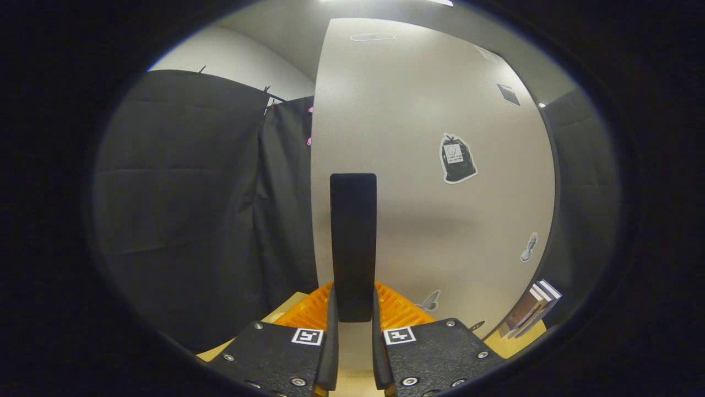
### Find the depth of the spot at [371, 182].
Close to 12.4 centimetres.

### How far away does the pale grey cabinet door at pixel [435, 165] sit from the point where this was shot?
It's about 16.7 centimetres away.

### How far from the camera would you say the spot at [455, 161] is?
Somewhere near 16.4 centimetres.

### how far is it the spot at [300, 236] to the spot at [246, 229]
They're about 36.4 centimetres apart.

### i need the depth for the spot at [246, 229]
Around 97.8 centimetres.

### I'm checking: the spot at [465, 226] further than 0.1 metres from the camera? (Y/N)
Y

